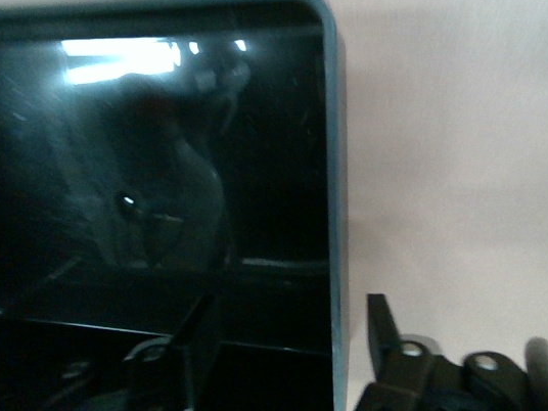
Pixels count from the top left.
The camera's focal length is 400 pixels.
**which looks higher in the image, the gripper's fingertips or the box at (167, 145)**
The box at (167, 145).

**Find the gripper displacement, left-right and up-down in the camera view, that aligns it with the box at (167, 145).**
Left: 8.5cm / up: 6.3cm.

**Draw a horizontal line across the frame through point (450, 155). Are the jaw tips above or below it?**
Below.

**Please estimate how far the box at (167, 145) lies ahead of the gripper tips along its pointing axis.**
9.7cm.

